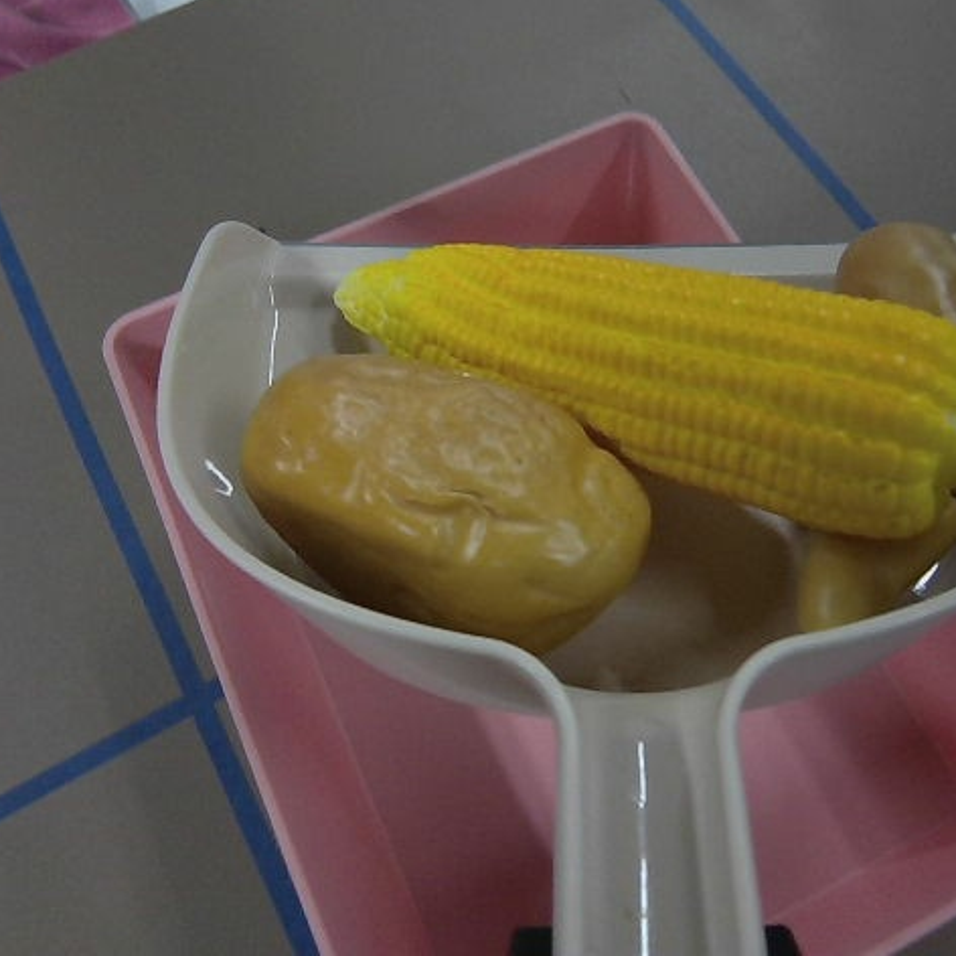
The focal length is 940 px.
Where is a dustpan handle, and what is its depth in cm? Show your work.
Position in the image: (653, 823)
Edge pixels: (558, 820), (746, 820)
Apparent size = 746 − 558 = 188 px
Physical size ≈ 2.6 cm
Depth = focal length × physical size ÷ apparent size = 940 × 2.6 ÷ 188 = 13.0 cm
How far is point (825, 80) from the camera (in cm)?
53.4
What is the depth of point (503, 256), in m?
0.209
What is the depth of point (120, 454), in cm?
45.6
